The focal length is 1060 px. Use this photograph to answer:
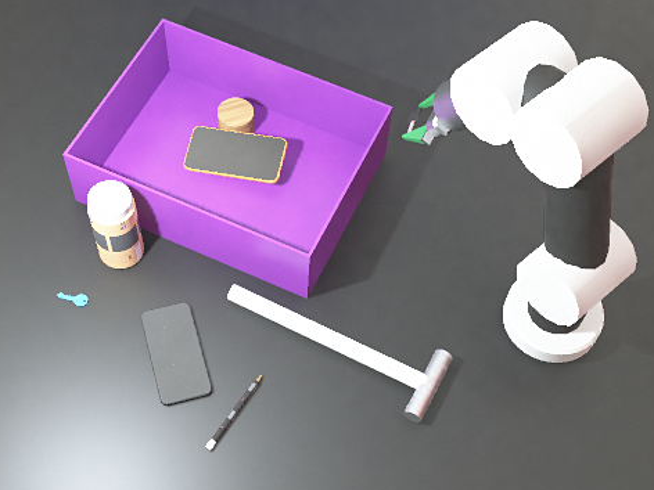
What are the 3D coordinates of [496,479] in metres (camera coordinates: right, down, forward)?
(0.234, 0.324, 1.444)

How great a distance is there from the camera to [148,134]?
5.655 feet

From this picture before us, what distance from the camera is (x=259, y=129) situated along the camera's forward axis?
5.708ft

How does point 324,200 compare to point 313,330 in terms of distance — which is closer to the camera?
point 313,330

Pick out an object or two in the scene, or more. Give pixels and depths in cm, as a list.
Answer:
- cylinder [236, 115]: 169.9 cm
- jar [115, 224]: 148.6 cm
- phone [236, 154]: 167.7 cm

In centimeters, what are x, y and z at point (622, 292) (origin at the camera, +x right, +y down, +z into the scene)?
(45.1, 7.3, 161.1)

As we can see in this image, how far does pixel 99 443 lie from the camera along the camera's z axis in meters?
1.445

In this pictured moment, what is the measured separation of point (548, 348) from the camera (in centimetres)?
151.6

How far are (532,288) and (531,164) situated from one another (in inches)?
8.99

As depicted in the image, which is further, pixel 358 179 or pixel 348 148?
pixel 348 148

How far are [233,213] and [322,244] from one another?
0.193 meters

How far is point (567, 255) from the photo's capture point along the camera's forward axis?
1377 millimetres

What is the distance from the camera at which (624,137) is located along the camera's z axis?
1.250 metres

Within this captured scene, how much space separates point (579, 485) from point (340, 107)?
68.0 centimetres

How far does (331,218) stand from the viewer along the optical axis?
151.7 centimetres

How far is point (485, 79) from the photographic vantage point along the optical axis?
128.1 centimetres

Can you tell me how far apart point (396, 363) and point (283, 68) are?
501 millimetres
